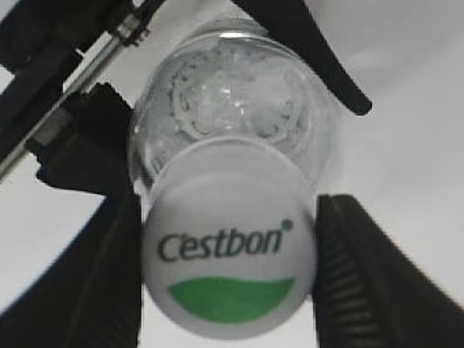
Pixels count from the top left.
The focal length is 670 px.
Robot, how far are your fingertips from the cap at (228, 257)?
0.9 cm
